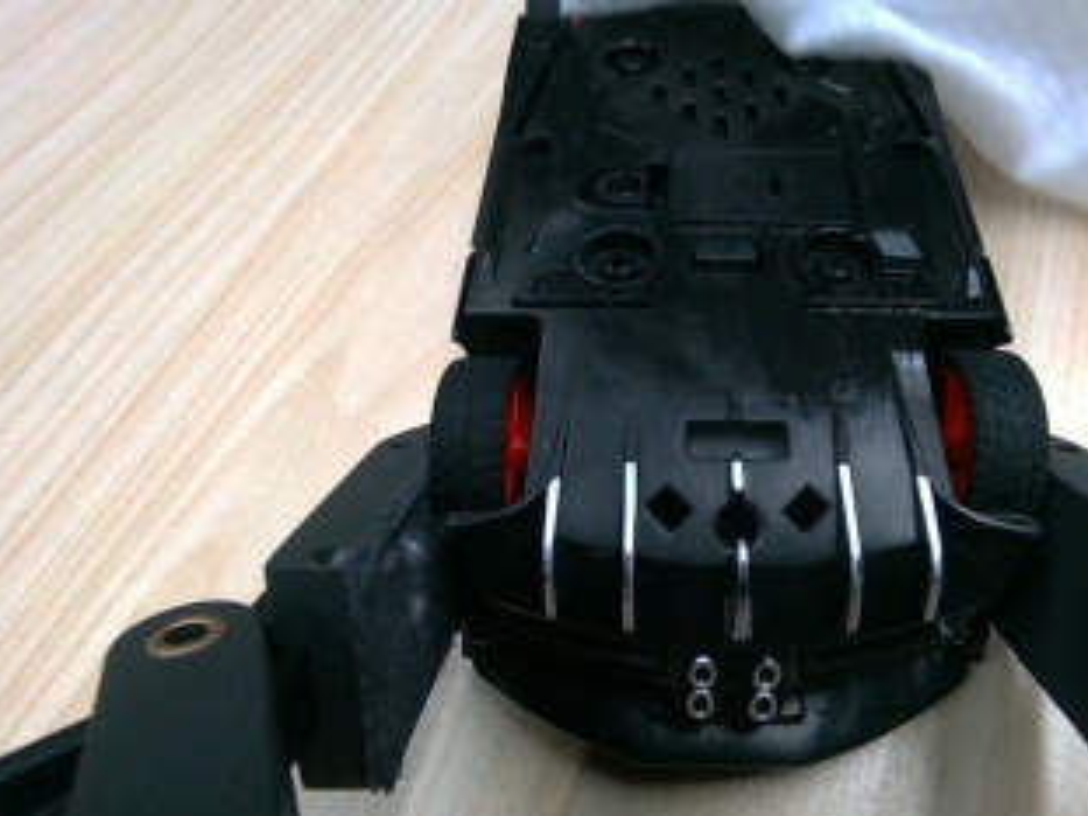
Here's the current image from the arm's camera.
Operator: For a 1.3in opening, is the black toy car at (739, 425) narrow enough?
Robot: no
Operator: The black toy car at (739, 425) is how far from the camera? Tell me briefly.
Robot: Close to 3.0in.
